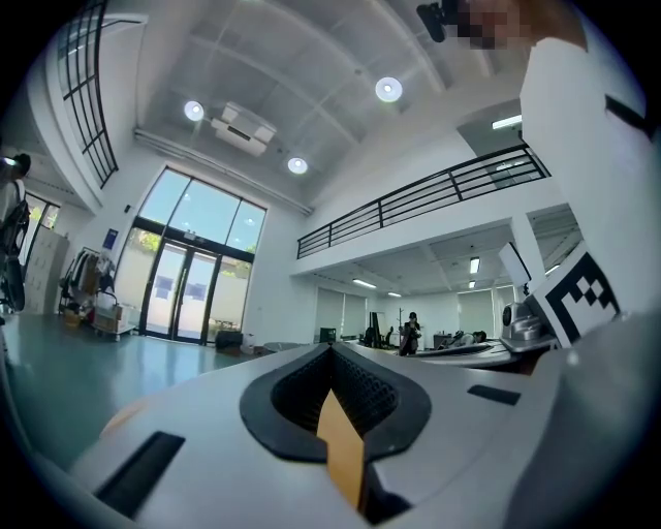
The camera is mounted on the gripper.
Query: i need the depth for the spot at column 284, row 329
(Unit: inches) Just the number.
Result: 171.8
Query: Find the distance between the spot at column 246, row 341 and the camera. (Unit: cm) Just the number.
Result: 337.8
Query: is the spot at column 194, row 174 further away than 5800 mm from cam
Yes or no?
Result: No.
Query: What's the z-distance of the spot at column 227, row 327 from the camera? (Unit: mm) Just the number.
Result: 3526
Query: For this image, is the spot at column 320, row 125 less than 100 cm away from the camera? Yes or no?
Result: No.
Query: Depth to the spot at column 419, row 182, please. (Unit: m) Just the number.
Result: 2.460
